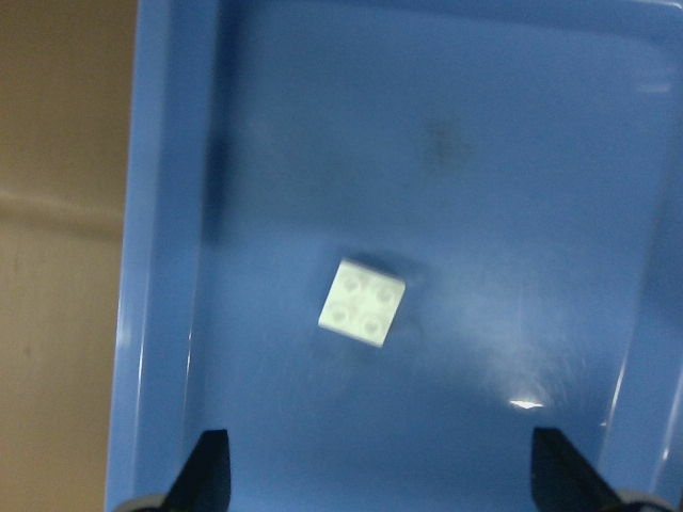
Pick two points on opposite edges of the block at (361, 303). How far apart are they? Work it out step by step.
True size ≈ 3.8 cm
Opposite edges: (329, 291), (395, 316)
Size in pixels = √((395 − 329)² + (316 − 291)²) = 71 px
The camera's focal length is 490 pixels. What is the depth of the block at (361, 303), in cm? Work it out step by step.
Depth = focal length × true size ÷ size in pixels = 490 × 3.8 ÷ 71 = 26.2 cm
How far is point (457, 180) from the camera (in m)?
0.267
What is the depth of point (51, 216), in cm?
28.4
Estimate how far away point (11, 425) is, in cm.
30.7
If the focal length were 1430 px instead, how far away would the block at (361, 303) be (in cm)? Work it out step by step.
Depth = focal length × true size ÷ size in pixels = 1430 × 3.8 ÷ 71 = 76.5 cm
